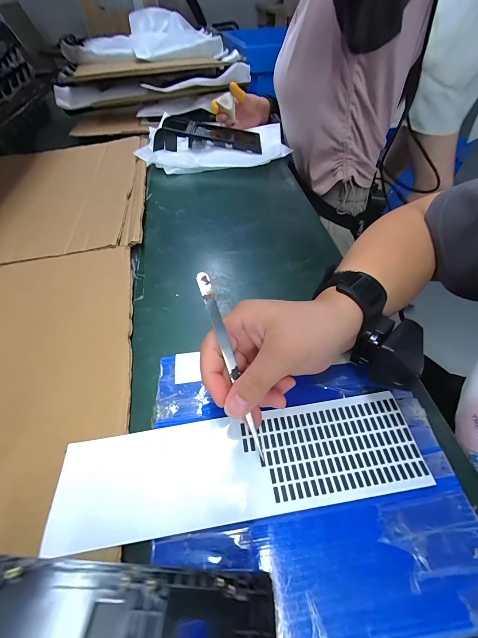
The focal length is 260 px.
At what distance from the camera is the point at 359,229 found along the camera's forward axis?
0.655m

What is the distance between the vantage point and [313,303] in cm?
19.6

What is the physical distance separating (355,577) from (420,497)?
0.065 m

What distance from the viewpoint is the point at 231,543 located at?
0.164 m

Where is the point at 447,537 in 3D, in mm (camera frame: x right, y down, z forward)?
(128, 134, 162)

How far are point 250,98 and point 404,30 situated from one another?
0.951 feet

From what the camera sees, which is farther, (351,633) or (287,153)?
(287,153)

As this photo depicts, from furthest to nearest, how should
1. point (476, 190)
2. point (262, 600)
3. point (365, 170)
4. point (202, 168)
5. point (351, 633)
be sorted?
point (365, 170), point (202, 168), point (476, 190), point (351, 633), point (262, 600)

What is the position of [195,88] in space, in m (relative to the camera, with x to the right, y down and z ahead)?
(-0.099, -0.529, 0.608)

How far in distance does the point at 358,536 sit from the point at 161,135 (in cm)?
62.9

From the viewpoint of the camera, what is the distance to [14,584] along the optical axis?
94 mm

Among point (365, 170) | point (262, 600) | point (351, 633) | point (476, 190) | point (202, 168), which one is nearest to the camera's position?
point (262, 600)

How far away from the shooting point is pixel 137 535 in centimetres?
16.3

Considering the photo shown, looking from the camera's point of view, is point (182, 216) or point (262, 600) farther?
point (182, 216)

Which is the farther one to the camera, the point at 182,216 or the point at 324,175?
the point at 324,175

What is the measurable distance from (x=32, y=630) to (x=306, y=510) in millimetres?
139

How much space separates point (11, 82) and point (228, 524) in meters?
1.418

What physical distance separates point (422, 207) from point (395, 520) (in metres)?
0.284

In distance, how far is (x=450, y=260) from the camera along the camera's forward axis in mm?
244

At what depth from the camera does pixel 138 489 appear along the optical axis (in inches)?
7.12

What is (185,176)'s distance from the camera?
0.497 metres

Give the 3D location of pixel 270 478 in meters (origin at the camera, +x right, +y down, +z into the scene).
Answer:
(0.022, 0.109, 0.181)

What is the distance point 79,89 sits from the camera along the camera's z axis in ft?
2.059
